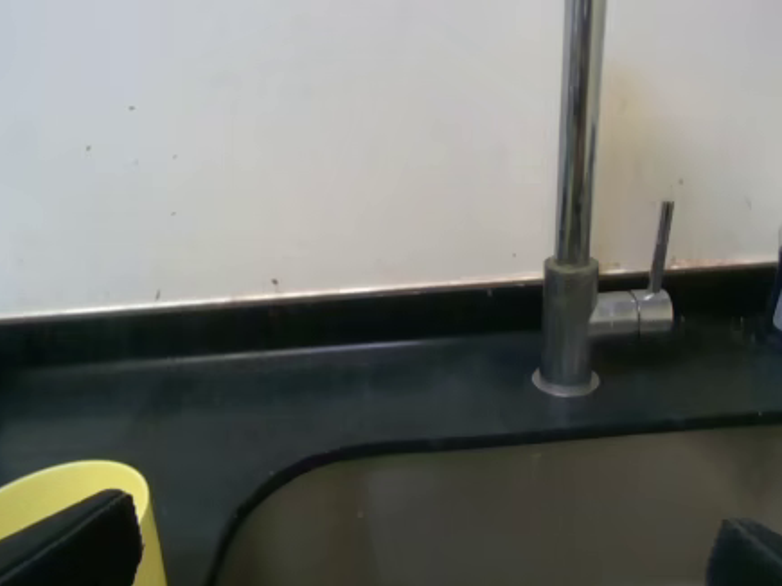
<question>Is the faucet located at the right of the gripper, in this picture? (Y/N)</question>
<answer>Y</answer>
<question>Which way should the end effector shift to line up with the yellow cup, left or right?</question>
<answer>Left</answer>
